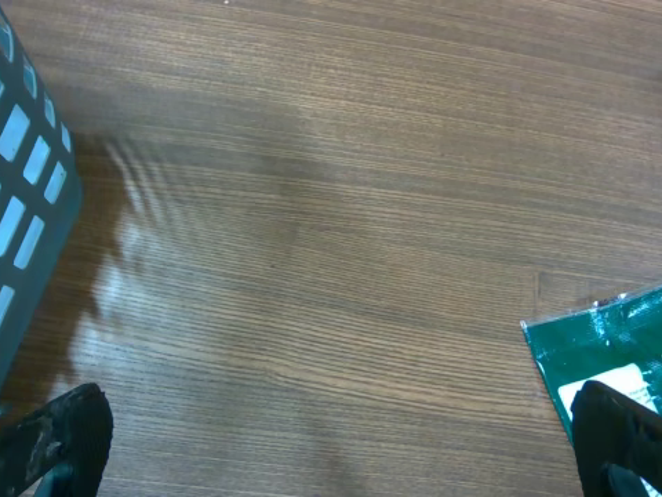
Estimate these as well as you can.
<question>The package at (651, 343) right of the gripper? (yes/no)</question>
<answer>yes</answer>
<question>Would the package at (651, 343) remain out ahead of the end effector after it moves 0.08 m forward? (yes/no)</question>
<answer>yes</answer>
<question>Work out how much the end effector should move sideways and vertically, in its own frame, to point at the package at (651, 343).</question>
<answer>0.195 m to the right, 0.104 m down</answer>
